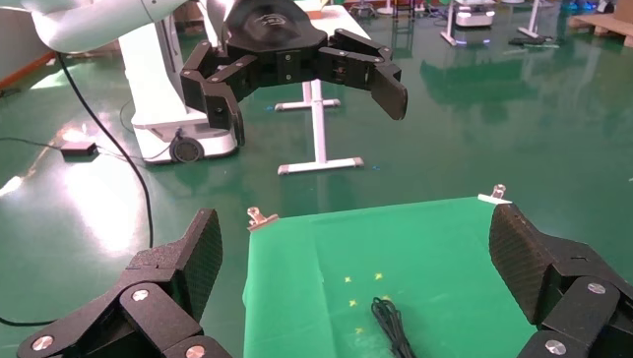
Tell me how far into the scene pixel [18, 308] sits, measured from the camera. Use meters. Around 0.831 m
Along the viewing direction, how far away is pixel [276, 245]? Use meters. Around 0.880 m
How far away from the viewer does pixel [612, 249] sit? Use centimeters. Around 88.7 cm
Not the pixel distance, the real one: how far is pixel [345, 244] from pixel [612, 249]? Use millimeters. Around 574 mm
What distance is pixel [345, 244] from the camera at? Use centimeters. Around 87.6 cm
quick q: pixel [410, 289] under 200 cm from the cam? Yes
